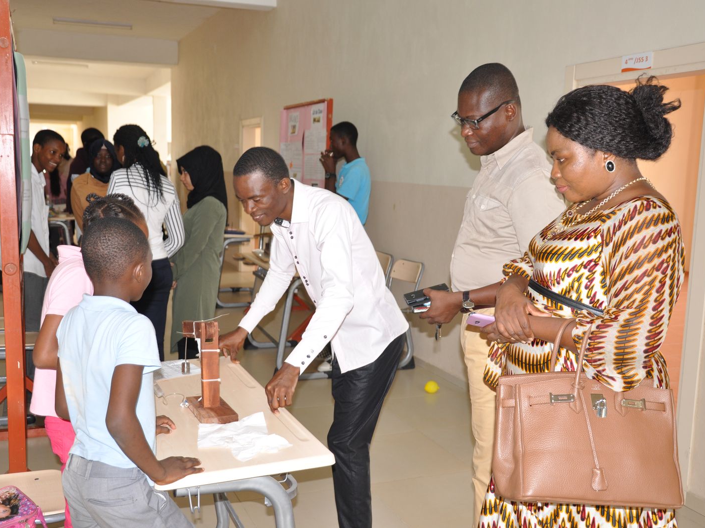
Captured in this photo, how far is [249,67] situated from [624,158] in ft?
26.8

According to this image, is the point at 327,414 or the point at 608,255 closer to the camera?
the point at 608,255

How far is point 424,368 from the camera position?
5079mm

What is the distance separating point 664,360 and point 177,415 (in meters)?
1.29

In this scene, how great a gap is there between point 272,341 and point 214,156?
1773mm

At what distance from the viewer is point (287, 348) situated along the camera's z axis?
543 cm

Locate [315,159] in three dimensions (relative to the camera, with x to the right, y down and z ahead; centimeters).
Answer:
(-40, -111, 672)

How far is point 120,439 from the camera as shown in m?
1.39

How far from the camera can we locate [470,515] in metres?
2.88

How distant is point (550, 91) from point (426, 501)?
2374 millimetres

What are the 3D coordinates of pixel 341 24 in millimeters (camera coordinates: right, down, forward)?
(-106, -2342, 6179)

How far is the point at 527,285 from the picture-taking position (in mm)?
1645

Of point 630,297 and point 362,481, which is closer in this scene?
point 630,297

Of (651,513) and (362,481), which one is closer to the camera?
(651,513)

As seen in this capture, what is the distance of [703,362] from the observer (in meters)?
2.86

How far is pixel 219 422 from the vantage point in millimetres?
1749

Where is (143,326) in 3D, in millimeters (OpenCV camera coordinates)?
(-491, 147, 1473)

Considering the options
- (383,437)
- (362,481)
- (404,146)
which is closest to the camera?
(362,481)

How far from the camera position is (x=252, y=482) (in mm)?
1551

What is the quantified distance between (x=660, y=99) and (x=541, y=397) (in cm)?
70

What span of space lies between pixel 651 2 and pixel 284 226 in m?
2.17

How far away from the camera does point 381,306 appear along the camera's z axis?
7.31 ft

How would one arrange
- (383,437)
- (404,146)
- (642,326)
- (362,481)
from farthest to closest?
1. (404,146)
2. (383,437)
3. (362,481)
4. (642,326)
